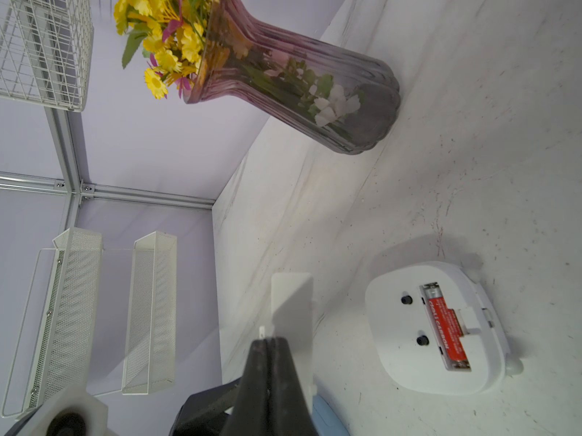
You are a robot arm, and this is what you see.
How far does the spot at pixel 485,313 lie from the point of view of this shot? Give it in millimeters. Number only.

204

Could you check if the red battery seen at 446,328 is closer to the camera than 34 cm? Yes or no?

Yes

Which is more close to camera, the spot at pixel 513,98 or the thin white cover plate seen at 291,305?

thin white cover plate seen at 291,305

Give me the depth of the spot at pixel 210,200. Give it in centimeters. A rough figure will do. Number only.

83

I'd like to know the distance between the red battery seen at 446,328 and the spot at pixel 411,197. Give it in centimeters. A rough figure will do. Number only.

12

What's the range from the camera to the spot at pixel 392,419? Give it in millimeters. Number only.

267

